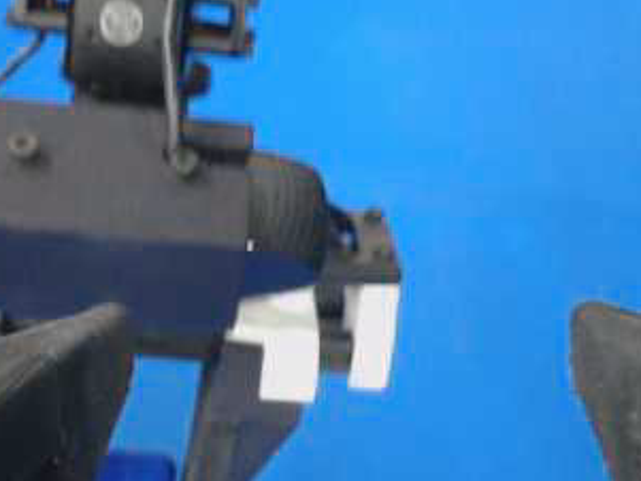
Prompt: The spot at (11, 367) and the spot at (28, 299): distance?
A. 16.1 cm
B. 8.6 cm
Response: A. 16.1 cm

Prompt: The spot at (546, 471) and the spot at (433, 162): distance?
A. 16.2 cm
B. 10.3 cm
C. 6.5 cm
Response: A. 16.2 cm

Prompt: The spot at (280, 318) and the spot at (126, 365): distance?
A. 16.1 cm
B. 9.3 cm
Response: A. 16.1 cm

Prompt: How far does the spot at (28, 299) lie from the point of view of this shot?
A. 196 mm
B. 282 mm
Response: B. 282 mm

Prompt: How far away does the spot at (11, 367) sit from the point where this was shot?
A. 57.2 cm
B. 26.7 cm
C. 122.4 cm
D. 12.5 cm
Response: D. 12.5 cm

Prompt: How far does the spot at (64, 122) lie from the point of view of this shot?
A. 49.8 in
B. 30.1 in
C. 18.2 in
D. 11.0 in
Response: D. 11.0 in

